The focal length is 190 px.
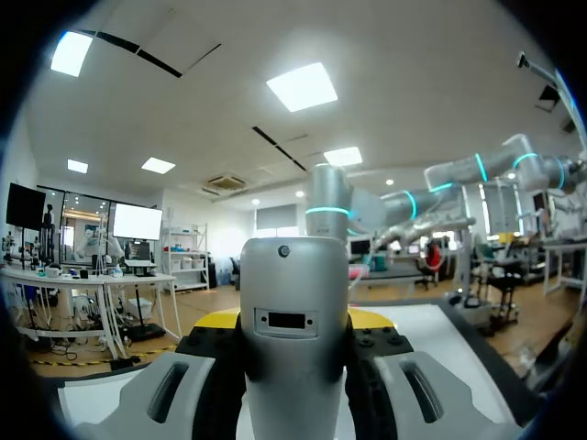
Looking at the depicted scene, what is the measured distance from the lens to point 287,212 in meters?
5.784

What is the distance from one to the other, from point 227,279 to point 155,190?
3.351 metres

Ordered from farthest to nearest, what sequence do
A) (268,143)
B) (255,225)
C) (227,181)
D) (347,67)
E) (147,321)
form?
(255,225) > (227,181) > (268,143) > (147,321) > (347,67)

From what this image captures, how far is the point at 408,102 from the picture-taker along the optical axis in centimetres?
173.7

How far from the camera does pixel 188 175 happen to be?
3.583 metres

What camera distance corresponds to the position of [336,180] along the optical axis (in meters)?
0.417

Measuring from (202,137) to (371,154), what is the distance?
2.849m

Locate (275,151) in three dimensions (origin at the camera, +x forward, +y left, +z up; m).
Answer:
(3.089, 0.376, 1.266)

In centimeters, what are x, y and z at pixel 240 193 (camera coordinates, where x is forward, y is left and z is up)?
(497.7, 152.3, 88.0)

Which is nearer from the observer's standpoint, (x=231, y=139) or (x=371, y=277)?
(x=371, y=277)

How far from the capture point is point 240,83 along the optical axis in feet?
5.021

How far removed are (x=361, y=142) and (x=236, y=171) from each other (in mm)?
2511

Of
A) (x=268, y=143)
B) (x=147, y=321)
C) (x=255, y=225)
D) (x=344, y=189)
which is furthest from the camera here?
(x=255, y=225)

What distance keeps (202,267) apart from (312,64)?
480.9 cm

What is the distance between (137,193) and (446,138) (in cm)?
723.9

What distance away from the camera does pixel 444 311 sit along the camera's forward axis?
1.554 ft

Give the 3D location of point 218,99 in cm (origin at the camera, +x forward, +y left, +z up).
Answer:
(170.1, 88.6, 142.8)

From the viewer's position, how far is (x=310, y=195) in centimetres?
43.7

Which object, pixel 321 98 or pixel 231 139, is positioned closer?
pixel 321 98

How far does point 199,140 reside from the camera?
8.049 ft

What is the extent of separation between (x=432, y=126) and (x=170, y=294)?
19.471 ft

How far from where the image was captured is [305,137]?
8.835 feet
